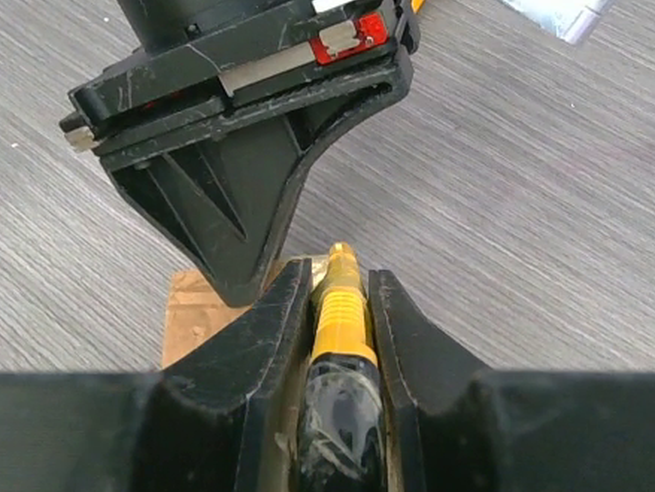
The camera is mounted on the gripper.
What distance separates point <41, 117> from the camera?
35 centimetres
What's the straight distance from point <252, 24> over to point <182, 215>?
8 centimetres
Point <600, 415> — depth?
3 centimetres
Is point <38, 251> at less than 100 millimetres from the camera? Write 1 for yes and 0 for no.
0
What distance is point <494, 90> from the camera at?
35 centimetres
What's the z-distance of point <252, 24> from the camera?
14 centimetres
